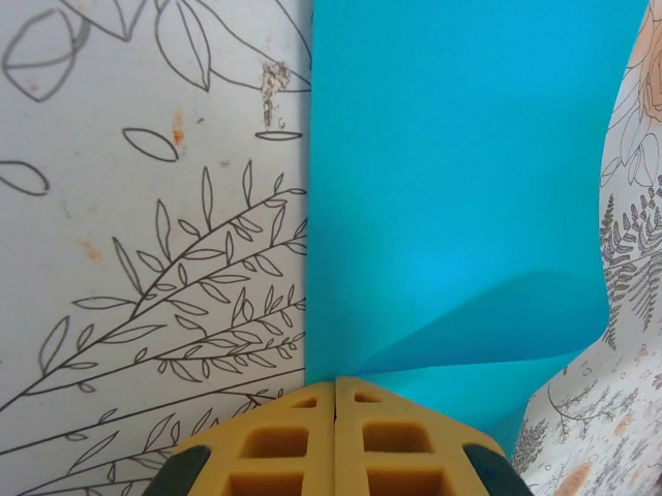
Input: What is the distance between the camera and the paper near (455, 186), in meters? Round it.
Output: around 0.09 meters
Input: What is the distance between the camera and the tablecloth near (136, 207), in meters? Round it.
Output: around 0.06 meters
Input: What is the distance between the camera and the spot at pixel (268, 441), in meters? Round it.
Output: around 0.07 meters
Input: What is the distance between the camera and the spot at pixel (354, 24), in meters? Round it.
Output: around 0.06 meters
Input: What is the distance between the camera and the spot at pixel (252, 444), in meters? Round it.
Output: around 0.07 meters
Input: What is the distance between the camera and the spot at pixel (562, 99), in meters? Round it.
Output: around 0.10 meters
